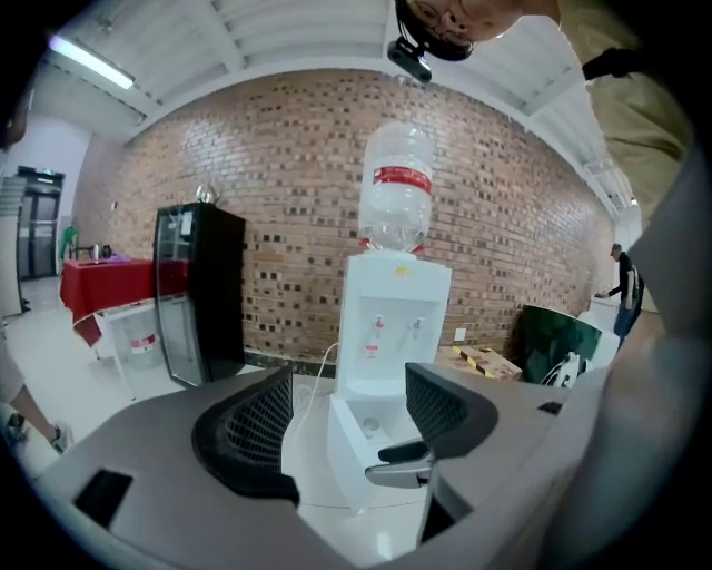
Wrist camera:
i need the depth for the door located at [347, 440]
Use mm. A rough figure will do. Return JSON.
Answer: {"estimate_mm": 346}
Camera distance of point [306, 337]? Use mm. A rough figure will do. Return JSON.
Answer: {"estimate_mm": 1090}
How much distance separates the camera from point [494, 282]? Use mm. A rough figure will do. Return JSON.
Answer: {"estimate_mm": 1074}
